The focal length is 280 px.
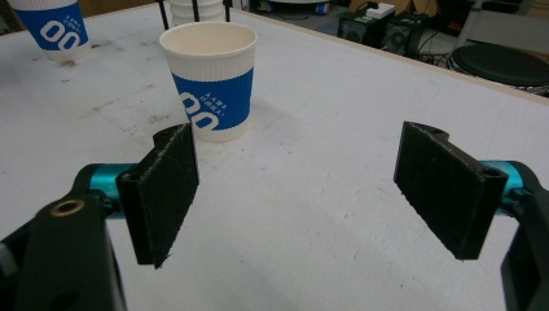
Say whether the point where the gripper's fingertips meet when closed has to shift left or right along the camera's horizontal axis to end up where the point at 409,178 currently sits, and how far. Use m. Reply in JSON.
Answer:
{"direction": "right", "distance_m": 0.040}

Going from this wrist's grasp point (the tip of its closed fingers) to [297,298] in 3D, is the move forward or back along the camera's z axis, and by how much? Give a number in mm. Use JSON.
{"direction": "forward", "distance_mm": 54}

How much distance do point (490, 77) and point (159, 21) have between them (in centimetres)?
98.0

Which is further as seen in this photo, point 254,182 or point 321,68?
point 321,68

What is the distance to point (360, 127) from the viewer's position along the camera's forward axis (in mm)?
295

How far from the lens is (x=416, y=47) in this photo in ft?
5.62

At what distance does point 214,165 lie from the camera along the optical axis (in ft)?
0.82

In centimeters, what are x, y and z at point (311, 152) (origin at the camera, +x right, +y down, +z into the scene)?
(3.5, -0.3, 26.5)

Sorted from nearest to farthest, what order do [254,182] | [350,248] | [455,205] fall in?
1. [455,205]
2. [350,248]
3. [254,182]

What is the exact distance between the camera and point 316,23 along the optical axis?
8.617ft

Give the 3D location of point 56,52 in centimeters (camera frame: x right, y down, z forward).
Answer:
(-29.9, -14.1, 38.3)

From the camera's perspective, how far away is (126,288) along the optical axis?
169mm

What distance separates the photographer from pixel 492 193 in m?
0.07

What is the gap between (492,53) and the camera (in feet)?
3.31

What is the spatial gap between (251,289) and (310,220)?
0.06 m

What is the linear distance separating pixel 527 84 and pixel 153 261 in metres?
1.16

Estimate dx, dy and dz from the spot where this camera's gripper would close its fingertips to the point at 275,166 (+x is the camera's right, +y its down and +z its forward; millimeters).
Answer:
(-8, 4, 137)

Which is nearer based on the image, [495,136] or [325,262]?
[325,262]

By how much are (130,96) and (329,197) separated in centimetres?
26.1

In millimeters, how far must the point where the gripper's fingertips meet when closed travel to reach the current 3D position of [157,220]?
55

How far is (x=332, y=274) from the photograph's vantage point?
0.585 ft

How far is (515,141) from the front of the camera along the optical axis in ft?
0.94

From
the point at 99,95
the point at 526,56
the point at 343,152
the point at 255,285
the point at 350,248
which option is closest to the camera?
the point at 255,285

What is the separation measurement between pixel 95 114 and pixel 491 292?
1.231 feet

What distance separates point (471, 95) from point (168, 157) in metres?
0.40

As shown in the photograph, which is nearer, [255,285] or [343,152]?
[255,285]

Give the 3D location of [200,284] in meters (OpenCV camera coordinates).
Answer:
(-0.046, 0.079, 0.172)
